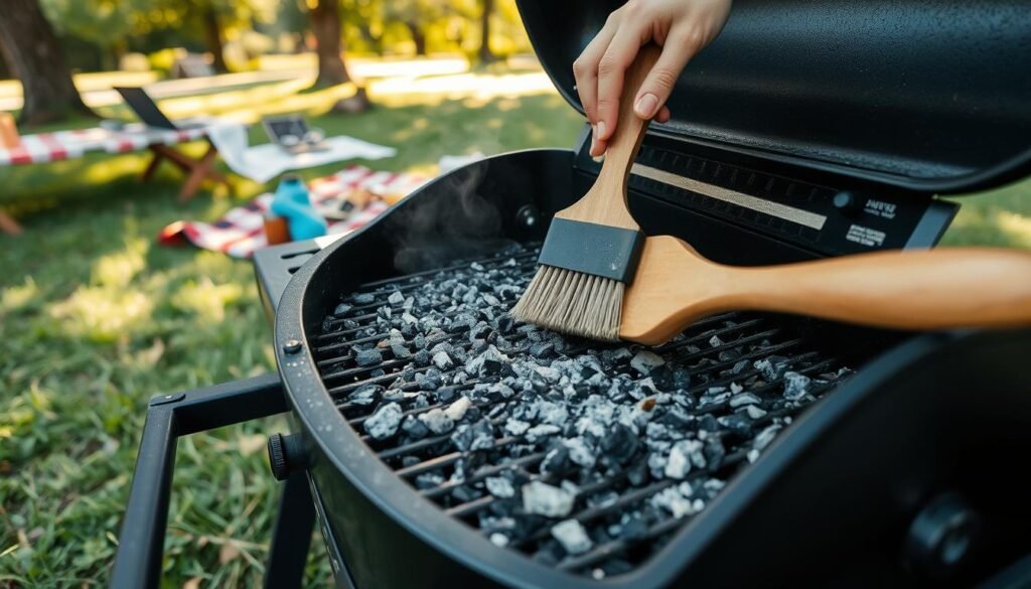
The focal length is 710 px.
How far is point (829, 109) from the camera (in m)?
1.100
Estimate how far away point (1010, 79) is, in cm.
90.9
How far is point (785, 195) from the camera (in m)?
1.103
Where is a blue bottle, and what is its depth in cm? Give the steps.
Position in the image: (297, 209)
Edge pixels: (283, 177), (312, 238)
Size in the image = √((312 - 283)² + (238 - 177)²) = 68 px
True size ≈ 23.0 cm
Depth = focal length × true size / size in the image = 710 × 23.0 / 68 = 240.1 cm
